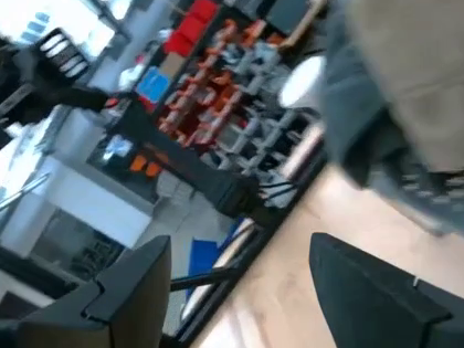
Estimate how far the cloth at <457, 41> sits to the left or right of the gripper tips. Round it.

9 cm to the right

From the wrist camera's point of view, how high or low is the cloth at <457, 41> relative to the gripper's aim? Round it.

6 cm up

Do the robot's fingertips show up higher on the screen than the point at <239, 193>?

no

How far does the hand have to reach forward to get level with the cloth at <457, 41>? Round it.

6 cm

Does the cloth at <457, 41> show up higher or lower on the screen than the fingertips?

higher

